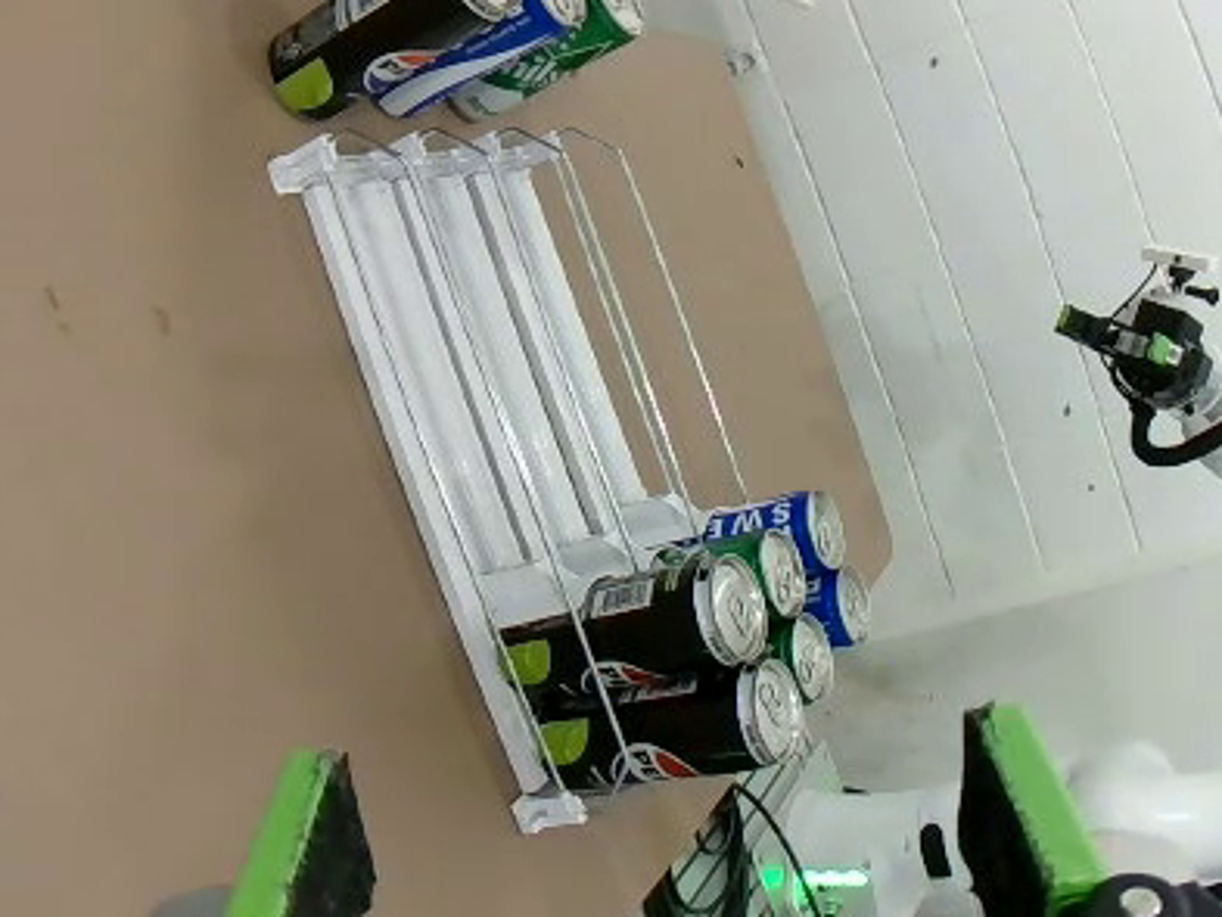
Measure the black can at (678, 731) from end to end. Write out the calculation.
Actual span ≈ 13.3 cm
Endpoints: (552, 757), (799, 707)
Apparent span = √((799 - 552)² + (757 - 707)²) = 252 px
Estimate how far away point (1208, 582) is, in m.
2.02
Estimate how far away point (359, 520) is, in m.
0.54
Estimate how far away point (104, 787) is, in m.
0.37
